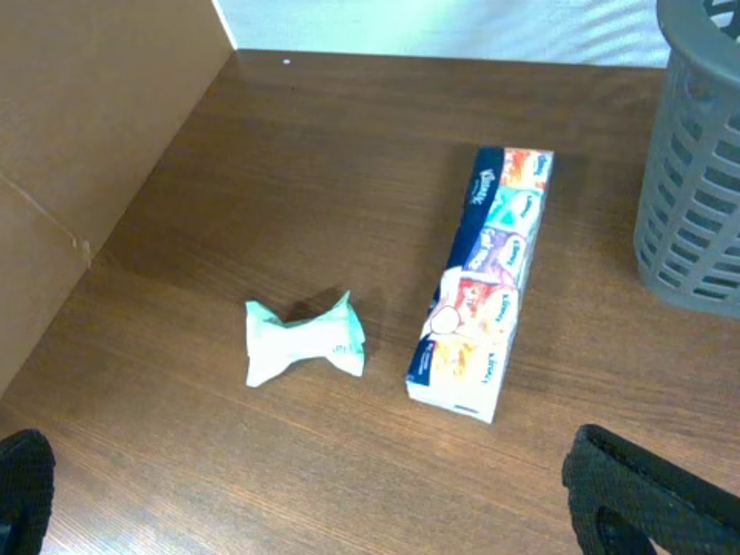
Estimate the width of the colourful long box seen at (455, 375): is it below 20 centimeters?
yes
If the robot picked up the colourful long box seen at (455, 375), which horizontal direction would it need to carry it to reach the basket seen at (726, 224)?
right
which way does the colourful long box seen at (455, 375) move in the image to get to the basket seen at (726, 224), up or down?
up
